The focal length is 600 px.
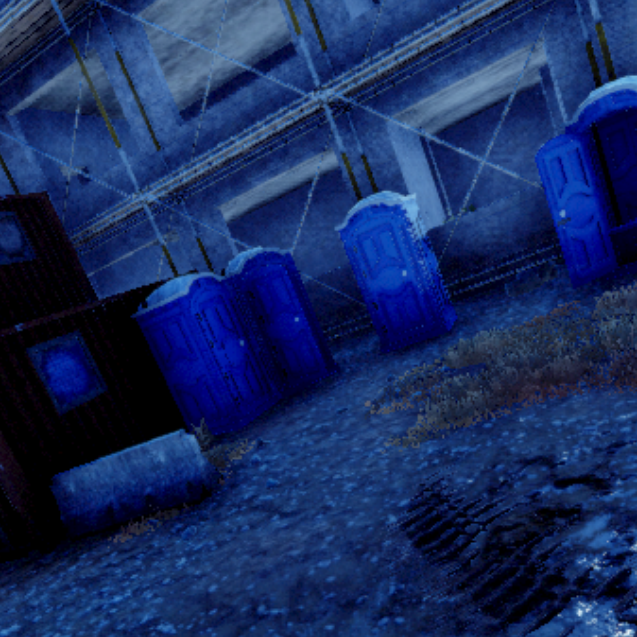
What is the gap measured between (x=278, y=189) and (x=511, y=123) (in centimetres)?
906

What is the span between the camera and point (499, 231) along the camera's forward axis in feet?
40.2

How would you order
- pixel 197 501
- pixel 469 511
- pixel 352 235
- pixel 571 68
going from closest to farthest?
1. pixel 469 511
2. pixel 197 501
3. pixel 352 235
4. pixel 571 68

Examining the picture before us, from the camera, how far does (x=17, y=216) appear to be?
11.7 m

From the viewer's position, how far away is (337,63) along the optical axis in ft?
41.1

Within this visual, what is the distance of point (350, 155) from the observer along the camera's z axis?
41.9ft

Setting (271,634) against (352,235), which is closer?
(271,634)

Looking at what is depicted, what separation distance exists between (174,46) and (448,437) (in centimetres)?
1491

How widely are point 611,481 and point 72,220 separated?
1407 cm

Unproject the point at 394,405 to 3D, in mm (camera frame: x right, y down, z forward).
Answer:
(847, 1032, 6852)

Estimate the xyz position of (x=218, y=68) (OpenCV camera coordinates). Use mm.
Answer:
(-3131, -7336, 19981)

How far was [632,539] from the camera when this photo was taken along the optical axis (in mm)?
3003

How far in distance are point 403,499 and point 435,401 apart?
2174 mm

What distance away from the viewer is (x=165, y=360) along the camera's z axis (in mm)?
9392

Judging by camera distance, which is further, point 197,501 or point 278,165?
point 278,165

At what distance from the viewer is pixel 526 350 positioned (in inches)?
251

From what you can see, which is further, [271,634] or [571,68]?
[571,68]

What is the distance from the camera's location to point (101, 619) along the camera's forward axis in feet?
14.2

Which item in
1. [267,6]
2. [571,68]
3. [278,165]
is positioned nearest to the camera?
[571,68]

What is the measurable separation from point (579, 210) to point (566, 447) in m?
5.29

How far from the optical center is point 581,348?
6439 mm

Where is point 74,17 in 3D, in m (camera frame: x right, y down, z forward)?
(-5.11, -6.05, 13.61)

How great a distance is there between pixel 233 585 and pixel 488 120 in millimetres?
21941
